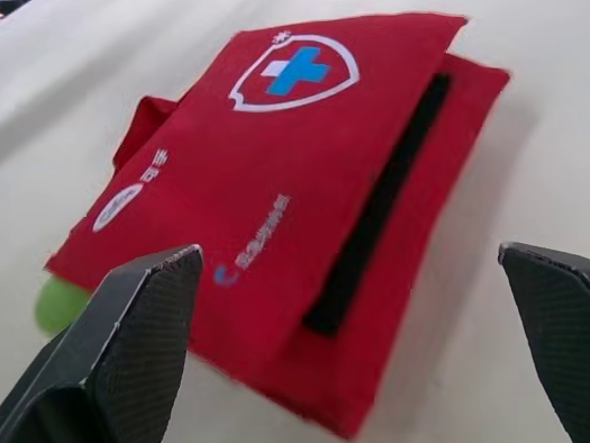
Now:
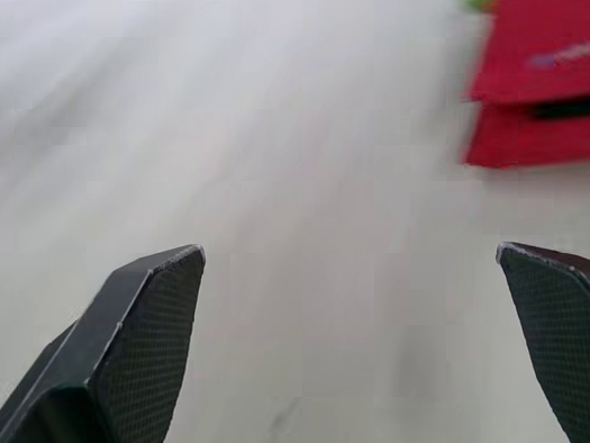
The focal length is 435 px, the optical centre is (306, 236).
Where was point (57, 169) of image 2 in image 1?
hidden
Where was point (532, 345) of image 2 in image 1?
on the gripper
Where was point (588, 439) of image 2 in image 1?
on the gripper
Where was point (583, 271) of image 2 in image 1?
on the gripper
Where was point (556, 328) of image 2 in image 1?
on the gripper
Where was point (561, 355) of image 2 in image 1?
on the gripper
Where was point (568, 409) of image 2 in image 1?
on the gripper
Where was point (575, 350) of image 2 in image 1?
on the gripper
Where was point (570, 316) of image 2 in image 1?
on the gripper
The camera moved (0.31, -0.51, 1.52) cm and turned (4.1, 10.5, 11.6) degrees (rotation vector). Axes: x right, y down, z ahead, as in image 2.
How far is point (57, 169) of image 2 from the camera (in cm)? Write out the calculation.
Same point in image 1: hidden, so can't triangulate
Estimated depth ≈ 29.5 cm
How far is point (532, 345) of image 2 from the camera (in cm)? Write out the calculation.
Same point in image 1: it moves with the camera, so can't triangulate
Estimated depth ≈ 8.7 cm
